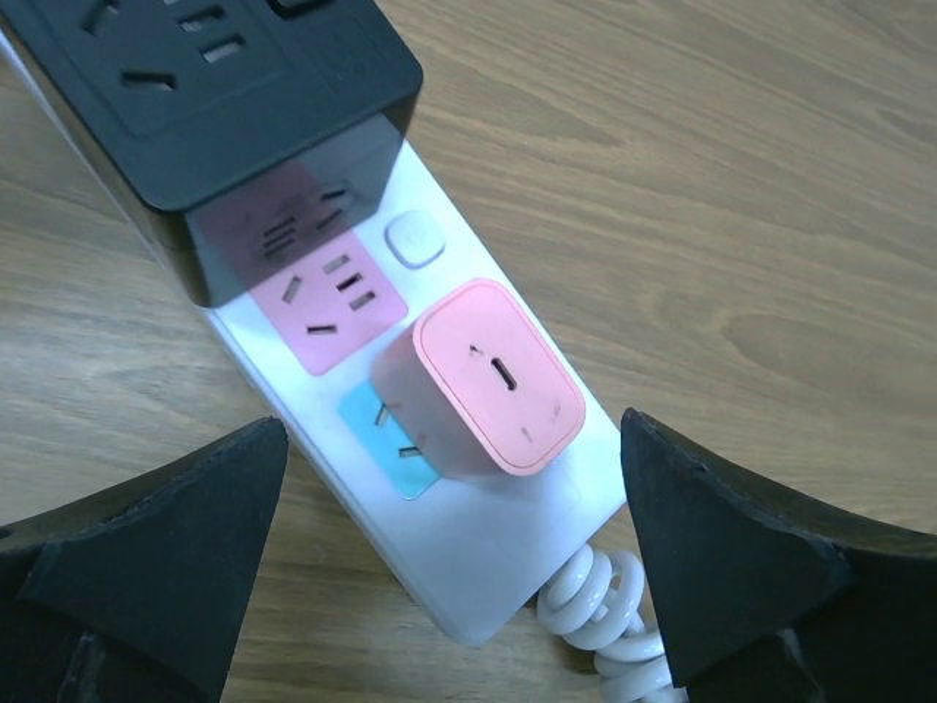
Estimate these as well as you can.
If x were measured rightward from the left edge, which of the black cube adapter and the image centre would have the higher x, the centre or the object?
the centre
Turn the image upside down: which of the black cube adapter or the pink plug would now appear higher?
the pink plug
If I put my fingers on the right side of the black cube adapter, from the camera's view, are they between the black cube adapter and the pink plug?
yes
